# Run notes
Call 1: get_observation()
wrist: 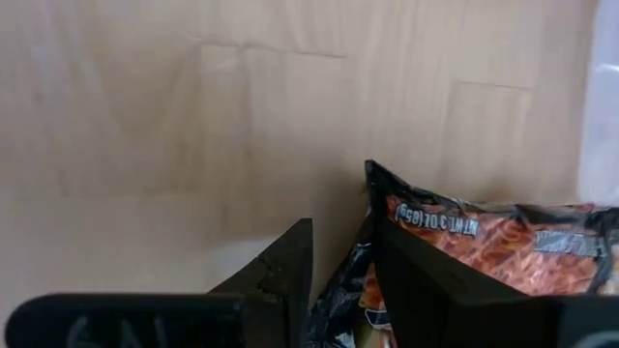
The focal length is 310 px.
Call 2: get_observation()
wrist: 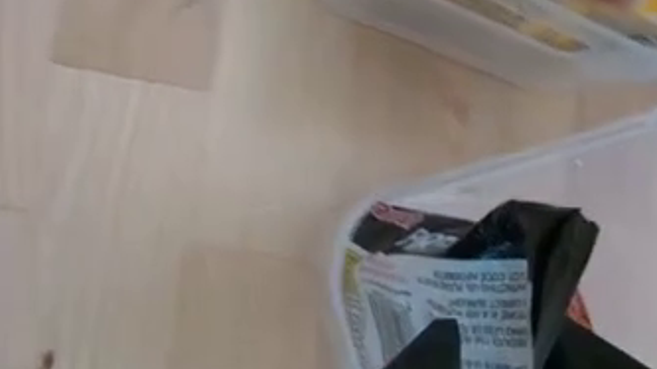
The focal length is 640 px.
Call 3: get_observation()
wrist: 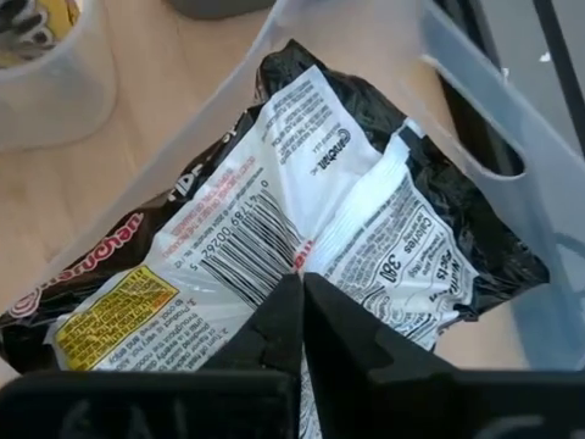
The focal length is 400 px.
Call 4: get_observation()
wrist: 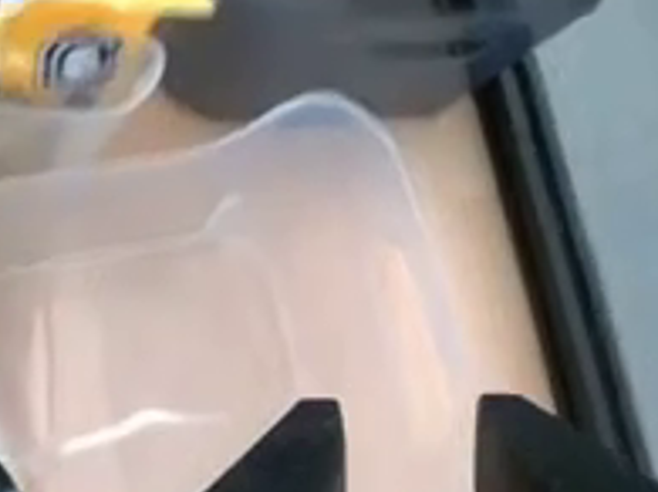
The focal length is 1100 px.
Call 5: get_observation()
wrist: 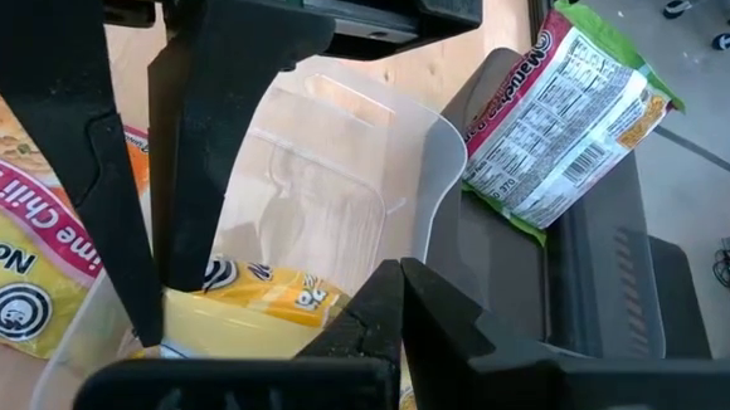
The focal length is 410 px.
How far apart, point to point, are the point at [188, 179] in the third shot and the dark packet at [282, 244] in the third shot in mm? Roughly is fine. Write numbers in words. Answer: thirty-five millimetres
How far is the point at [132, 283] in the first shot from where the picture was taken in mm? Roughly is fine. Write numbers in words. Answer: ninety-five millimetres
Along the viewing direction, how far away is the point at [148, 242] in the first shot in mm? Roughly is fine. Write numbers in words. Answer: ninety-three millimetres
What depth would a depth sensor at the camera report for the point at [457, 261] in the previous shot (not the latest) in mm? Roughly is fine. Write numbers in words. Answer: three hundred ninety-one millimetres
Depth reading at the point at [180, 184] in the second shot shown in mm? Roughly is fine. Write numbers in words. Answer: two hundred seventeen millimetres
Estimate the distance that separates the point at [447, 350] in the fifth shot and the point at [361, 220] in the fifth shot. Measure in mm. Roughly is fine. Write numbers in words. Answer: two hundred fourteen millimetres
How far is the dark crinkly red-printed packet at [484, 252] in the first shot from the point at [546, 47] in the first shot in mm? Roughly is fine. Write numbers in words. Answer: ninety-one millimetres
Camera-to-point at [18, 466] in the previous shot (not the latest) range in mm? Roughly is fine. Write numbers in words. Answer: three hundred six millimetres
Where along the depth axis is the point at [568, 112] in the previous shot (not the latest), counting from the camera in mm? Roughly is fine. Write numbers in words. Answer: one thousand five hundred ninety-five millimetres
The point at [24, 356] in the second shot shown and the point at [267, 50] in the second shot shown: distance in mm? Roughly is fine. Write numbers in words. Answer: one hundred twenty-one millimetres
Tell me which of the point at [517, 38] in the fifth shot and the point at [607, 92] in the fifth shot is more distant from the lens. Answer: the point at [517, 38] in the fifth shot
